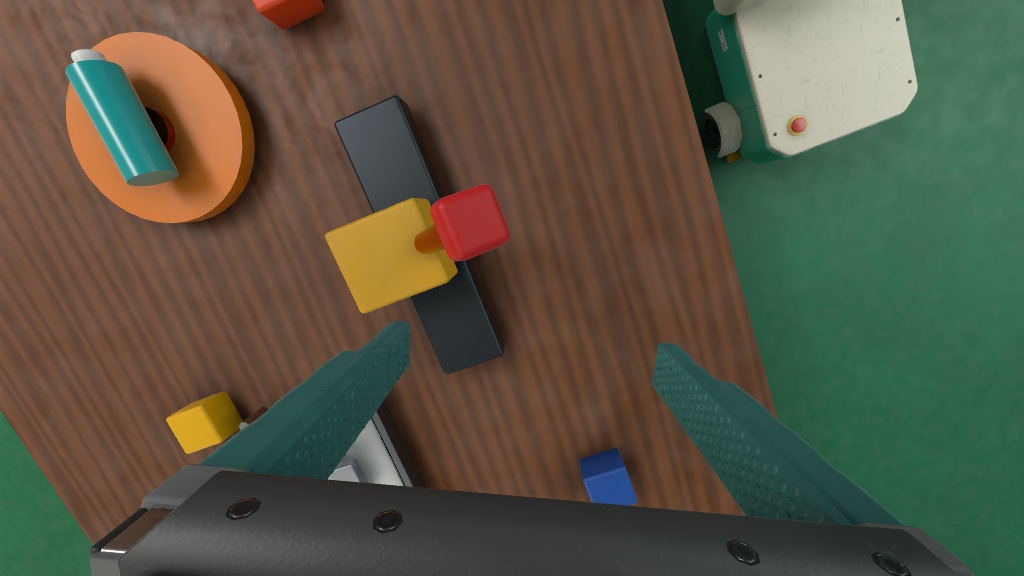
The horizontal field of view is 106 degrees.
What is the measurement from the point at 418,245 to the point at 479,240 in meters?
0.122

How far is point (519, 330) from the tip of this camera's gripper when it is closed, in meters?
0.238

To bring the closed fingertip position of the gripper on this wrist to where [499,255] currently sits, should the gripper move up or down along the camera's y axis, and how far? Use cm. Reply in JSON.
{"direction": "up", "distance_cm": 7.0}

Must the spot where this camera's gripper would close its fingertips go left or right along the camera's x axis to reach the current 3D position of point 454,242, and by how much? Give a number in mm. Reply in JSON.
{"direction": "left", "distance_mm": 42}

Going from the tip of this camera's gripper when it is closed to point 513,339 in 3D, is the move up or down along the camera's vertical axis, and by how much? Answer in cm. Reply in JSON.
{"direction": "down", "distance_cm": 2.5}

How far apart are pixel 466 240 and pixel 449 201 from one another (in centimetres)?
2.2

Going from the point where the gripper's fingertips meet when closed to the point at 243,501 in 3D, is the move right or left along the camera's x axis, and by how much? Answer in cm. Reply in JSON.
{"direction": "left", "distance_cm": 5.6}

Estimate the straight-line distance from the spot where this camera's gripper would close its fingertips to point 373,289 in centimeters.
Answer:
20.3

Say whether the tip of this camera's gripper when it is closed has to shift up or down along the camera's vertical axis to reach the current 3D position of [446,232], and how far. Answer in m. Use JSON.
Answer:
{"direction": "up", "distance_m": 0.064}

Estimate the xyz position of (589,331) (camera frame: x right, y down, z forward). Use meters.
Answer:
(0.088, 0.049, 0.440)

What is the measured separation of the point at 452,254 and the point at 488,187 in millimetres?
42

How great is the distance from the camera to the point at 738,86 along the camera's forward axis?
1.005m

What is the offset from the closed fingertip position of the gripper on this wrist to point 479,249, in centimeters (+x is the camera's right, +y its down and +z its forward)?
(-2.9, -5.6, 0.9)

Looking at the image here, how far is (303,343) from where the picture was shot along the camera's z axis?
457 mm

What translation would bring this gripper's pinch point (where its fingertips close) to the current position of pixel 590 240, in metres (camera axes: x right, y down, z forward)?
(0.074, -0.086, 0.214)

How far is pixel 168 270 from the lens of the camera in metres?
0.445

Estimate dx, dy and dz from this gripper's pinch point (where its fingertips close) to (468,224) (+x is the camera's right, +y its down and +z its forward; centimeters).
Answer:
(-3.4, -6.9, 0.5)

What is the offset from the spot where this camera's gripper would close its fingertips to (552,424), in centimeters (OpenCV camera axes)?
(3.8, 12.9, 26.1)

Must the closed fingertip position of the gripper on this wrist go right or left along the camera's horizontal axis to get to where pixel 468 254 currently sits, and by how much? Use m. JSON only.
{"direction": "left", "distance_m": 0.034}

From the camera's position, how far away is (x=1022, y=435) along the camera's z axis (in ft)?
4.386
